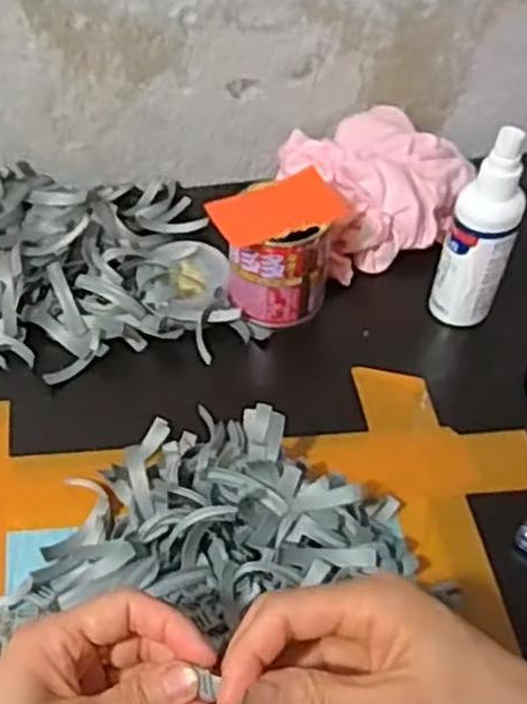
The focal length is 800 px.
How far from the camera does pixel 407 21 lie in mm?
613

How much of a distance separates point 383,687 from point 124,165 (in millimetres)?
476

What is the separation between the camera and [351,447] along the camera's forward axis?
492 mm

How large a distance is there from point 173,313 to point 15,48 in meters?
0.216

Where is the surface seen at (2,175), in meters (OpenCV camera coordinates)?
(-0.188, -0.125, 0.579)

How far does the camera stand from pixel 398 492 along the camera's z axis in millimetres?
469

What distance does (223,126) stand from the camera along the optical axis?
642mm

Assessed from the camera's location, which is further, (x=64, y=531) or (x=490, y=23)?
(x=490, y=23)

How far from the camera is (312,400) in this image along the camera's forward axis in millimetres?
610

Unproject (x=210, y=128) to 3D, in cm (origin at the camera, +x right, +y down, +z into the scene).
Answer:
(-4.3, -16.7, 64.2)

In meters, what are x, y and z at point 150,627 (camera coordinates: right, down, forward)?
(-0.047, 0.116, 0.321)

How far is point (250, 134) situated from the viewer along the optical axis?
0.650 meters

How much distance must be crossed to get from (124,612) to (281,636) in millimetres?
68

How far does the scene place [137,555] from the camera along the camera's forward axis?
40.3 cm

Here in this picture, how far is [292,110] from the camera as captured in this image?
0.641 meters

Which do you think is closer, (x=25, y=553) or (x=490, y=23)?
(x=25, y=553)

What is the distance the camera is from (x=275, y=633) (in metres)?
0.299

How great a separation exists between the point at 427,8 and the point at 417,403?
11.19 inches

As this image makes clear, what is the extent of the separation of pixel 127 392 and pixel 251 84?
0.252 meters

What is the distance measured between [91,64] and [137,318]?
0.187 meters
